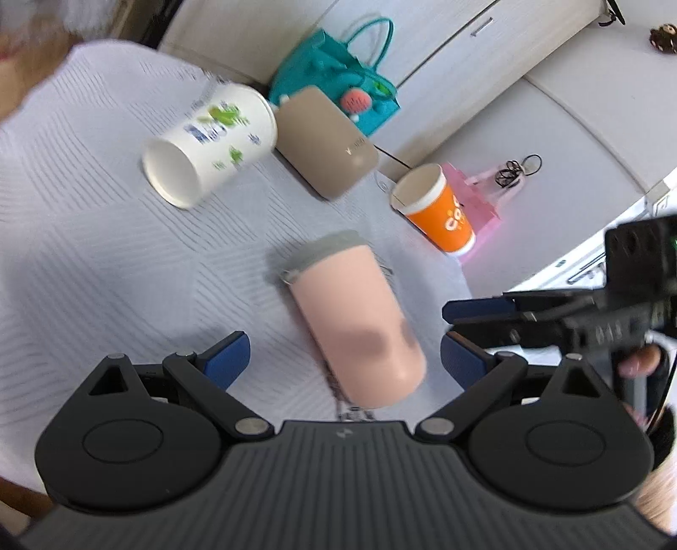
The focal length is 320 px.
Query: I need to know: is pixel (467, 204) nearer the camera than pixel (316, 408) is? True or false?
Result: False.
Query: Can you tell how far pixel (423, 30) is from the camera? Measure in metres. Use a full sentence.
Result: From the lens, pixel (423, 30) is about 0.720 metres away.
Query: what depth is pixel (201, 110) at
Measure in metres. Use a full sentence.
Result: The image puts pixel (201, 110) at a depth of 0.171 metres.
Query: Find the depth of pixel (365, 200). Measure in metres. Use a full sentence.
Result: Relative to the camera, pixel (365, 200) sits at a depth of 0.382 metres.
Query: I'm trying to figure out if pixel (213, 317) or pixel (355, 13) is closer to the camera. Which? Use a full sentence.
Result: Depth-wise, of pixel (213, 317) and pixel (355, 13), the nearer is pixel (213, 317).
